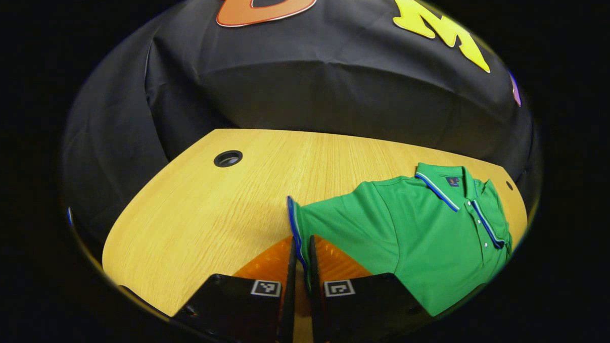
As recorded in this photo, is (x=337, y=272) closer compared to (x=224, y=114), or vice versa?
(x=337, y=272)

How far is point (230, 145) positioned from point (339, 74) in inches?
10.12

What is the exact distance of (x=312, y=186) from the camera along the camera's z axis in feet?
0.689

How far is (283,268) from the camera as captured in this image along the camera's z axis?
0.089 metres

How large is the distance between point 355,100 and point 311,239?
282mm

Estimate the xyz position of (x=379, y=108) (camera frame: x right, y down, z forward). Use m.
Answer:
(0.148, -0.143, 0.275)

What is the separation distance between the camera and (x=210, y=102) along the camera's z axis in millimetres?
315

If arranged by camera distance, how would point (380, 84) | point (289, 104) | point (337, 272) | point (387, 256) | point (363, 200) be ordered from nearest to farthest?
point (337, 272) < point (387, 256) < point (363, 200) < point (380, 84) < point (289, 104)

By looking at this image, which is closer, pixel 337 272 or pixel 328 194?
pixel 337 272

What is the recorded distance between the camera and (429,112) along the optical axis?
0.249 metres

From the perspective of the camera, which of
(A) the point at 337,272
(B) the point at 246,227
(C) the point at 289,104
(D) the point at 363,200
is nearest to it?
(A) the point at 337,272

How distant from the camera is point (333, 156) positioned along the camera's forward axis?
264mm

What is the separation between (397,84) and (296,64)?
19.7cm

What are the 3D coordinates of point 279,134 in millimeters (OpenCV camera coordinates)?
(-53, -88, 323)

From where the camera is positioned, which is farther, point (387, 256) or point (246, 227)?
point (246, 227)

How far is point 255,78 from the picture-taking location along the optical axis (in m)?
0.269

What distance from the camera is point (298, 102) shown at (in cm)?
30.0

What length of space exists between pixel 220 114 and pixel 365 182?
365 millimetres

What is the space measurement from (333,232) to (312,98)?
0.888ft

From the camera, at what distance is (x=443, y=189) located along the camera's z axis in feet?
0.619

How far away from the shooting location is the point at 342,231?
158 millimetres

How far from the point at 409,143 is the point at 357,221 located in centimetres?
27.3

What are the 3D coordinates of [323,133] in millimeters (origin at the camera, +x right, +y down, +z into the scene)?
(40, -95, 340)
